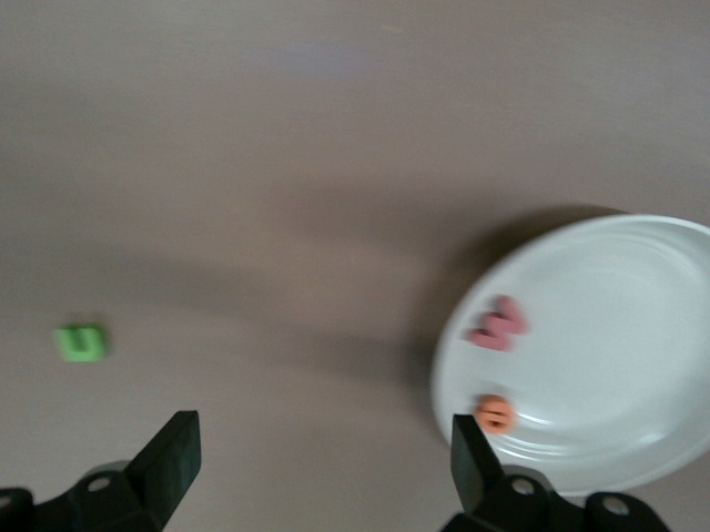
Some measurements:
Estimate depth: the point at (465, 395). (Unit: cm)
Estimated at 28.0cm.
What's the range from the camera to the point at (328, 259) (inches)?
Around 10.0in.
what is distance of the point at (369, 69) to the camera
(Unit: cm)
21.6cm, roughly.
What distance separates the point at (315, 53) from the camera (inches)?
Estimated at 8.4in.
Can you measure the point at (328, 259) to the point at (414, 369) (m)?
0.094m
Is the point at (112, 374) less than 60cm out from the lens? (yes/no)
Yes.
